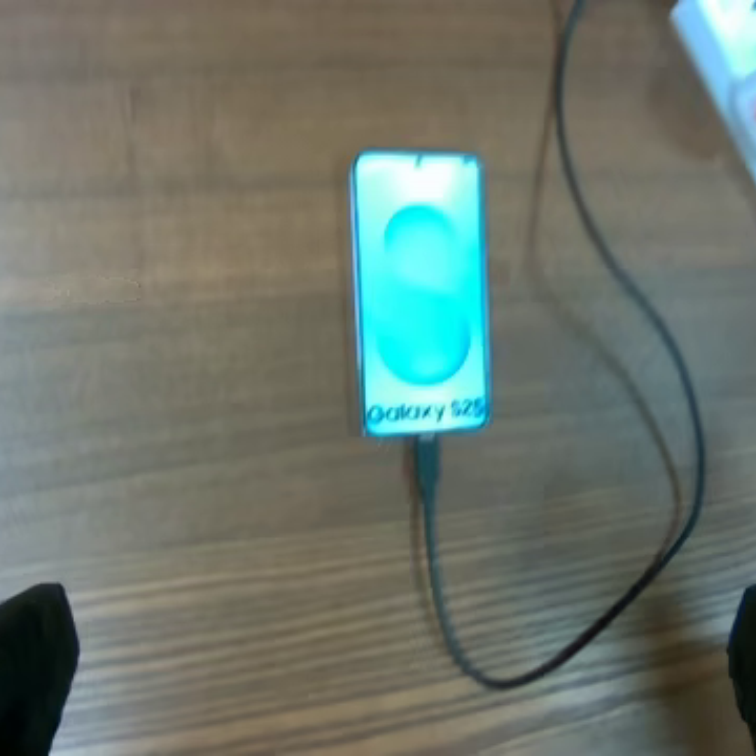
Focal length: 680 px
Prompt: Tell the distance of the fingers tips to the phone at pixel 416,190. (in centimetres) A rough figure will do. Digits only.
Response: 29

